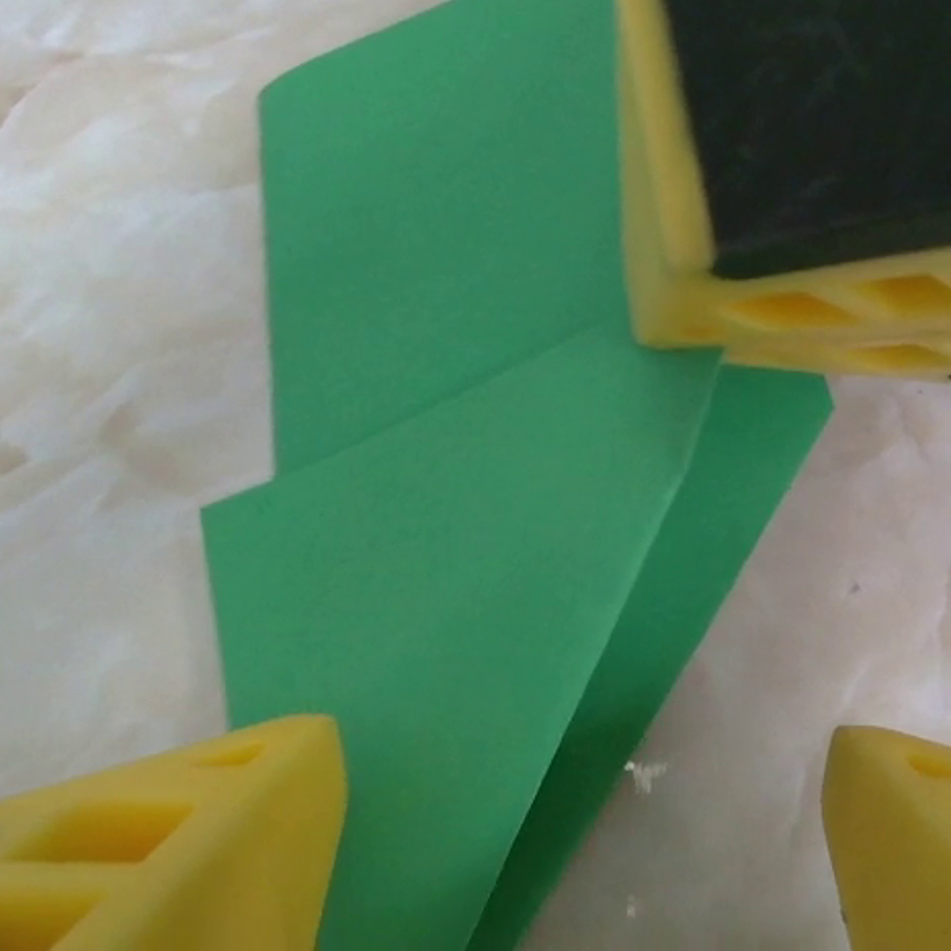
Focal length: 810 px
Hey, is the paper at (423, 152) within 30 cm of your fingertips right now? Return a boolean.
True
